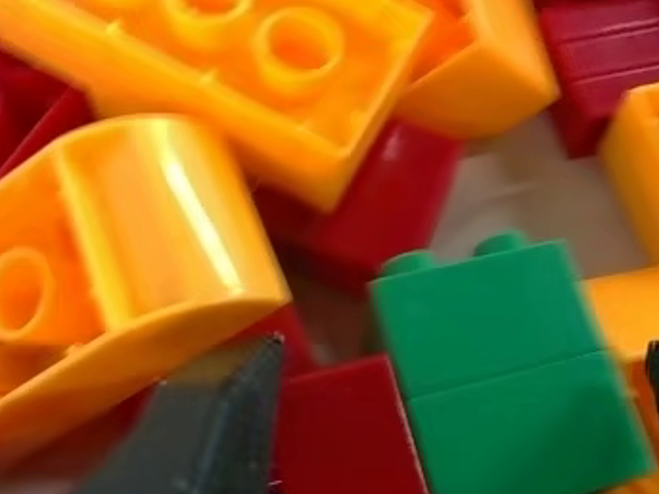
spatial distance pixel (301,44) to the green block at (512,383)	59 millimetres
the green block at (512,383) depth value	103 millimetres
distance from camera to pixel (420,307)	108 millimetres
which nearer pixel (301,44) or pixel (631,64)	pixel (301,44)
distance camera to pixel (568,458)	98 millimetres
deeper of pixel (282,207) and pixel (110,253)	pixel (282,207)
